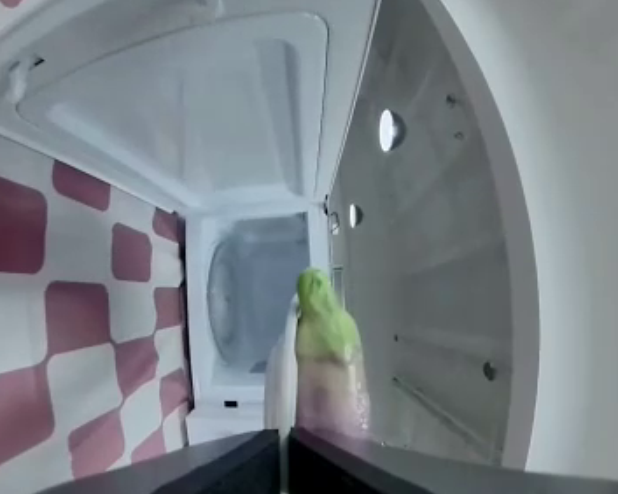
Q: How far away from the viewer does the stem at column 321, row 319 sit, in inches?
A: 4.3 in, roughly.
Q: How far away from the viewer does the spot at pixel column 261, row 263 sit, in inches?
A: 25.1 in, roughly.
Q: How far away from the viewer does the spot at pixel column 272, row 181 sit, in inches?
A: 13.4 in, roughly.
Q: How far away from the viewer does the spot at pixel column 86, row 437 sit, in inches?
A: 6.1 in, roughly.
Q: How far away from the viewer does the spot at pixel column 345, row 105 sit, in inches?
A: 7.4 in, roughly.
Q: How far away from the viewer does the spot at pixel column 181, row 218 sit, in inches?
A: 17.7 in, roughly.
